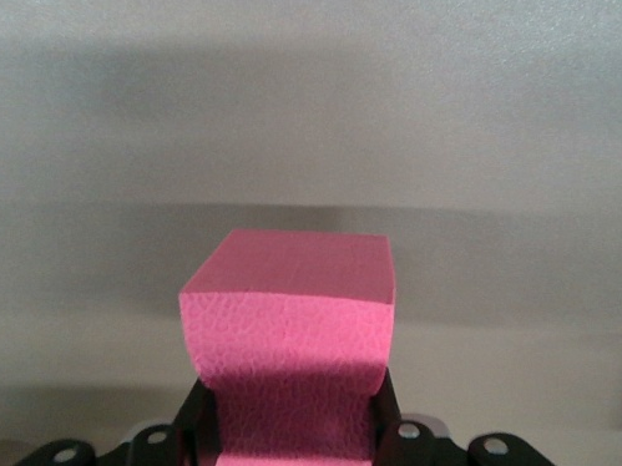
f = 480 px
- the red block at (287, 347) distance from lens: 12.9cm.
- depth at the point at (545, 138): 21.1cm.
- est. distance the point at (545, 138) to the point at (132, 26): 18.8cm.
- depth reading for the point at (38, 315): 26.1cm.
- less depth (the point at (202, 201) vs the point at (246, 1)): The point at (246, 1).
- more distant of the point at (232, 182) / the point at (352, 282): The point at (232, 182).
